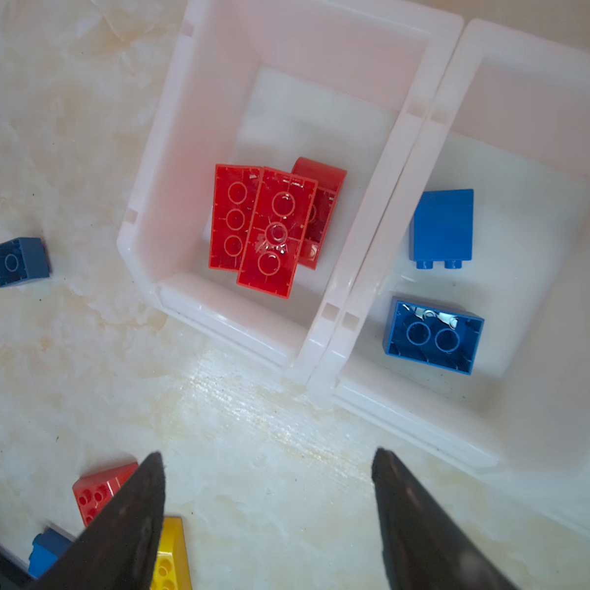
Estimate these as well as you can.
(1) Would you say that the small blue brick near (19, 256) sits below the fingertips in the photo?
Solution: No.
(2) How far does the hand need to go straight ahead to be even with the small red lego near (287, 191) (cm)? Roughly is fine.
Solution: 12 cm.
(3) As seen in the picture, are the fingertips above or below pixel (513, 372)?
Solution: Below.
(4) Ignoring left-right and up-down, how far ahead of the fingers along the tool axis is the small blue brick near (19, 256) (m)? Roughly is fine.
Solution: 0.18 m.
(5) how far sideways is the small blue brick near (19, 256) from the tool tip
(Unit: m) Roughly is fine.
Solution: Left 0.20 m.
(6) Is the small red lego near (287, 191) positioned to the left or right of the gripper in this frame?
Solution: Right.
